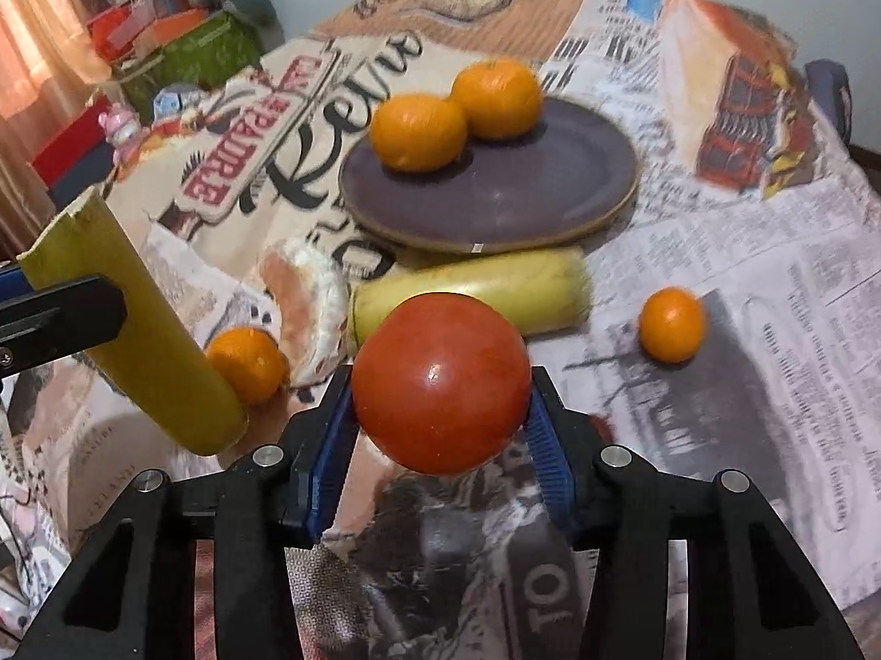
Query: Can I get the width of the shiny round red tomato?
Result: around 44 millimetres
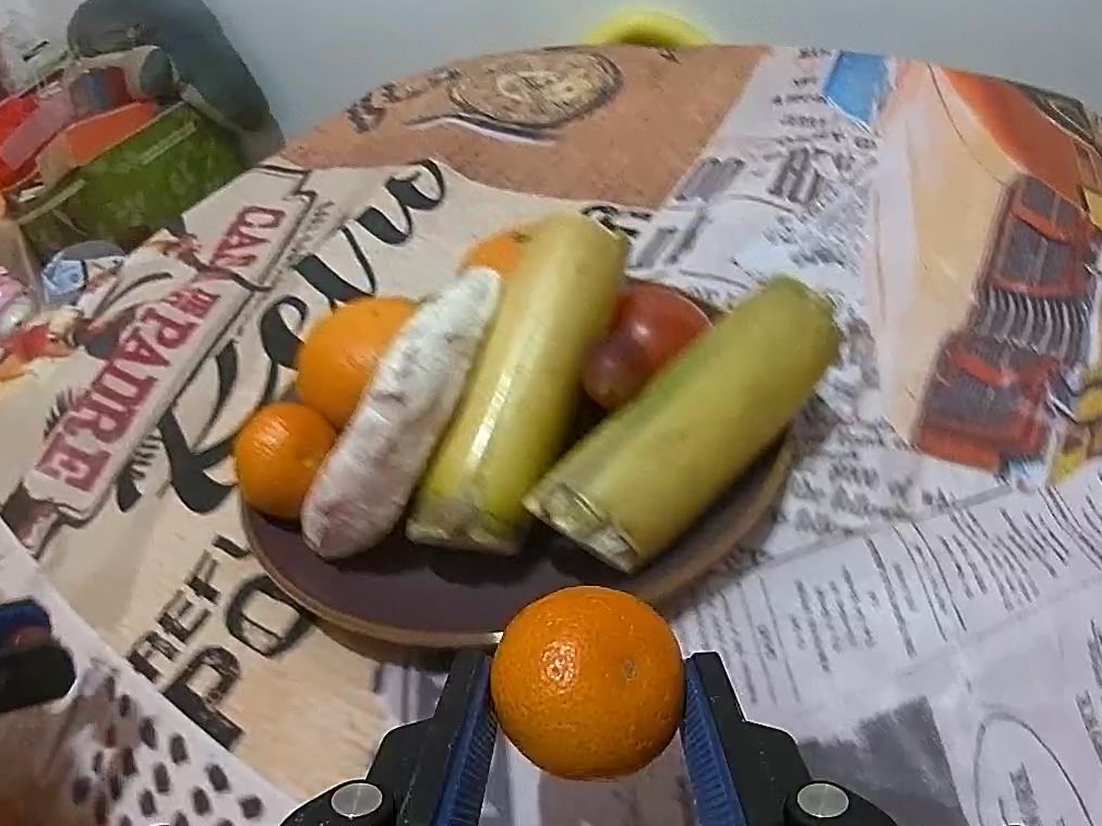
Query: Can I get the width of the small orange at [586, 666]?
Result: around 32 millimetres
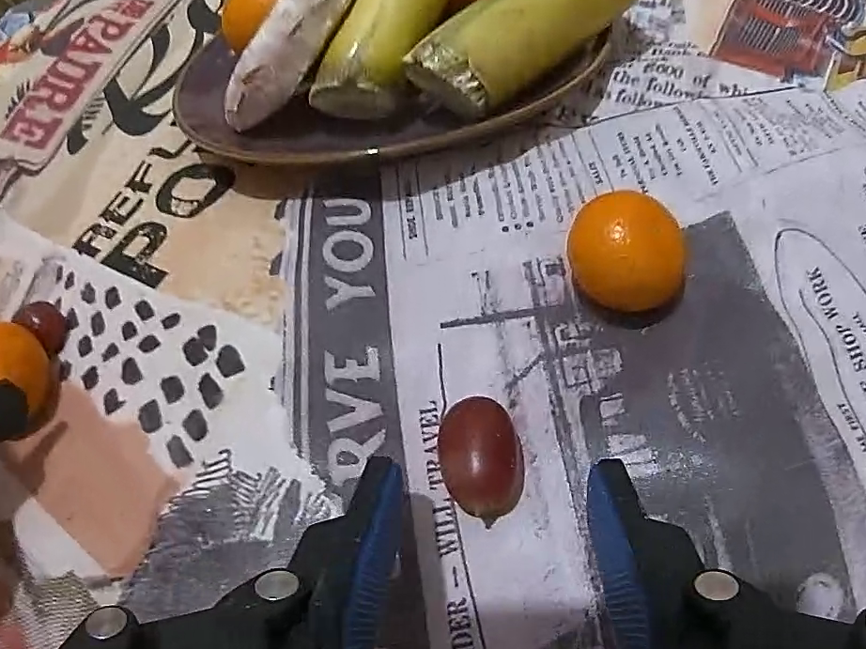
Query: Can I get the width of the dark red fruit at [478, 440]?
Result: around 19 millimetres
